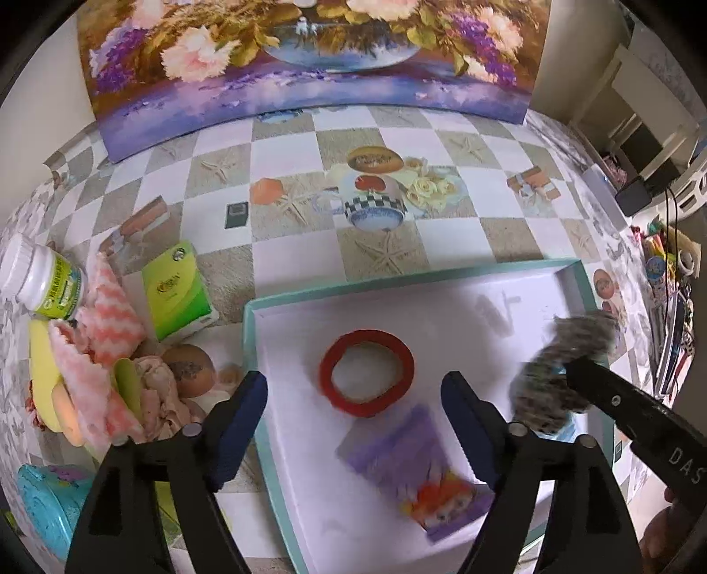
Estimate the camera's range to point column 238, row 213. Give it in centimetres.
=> roughly 20.5 centimetres
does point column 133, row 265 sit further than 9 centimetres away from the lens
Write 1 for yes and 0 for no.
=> 1
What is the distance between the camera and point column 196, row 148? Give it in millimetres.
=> roughly 226 millimetres
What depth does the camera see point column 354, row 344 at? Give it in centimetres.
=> roughly 16.7 centimetres
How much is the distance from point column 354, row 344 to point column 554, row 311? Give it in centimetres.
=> roughly 19.5 centimetres
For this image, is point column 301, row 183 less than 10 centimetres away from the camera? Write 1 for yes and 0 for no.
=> 0
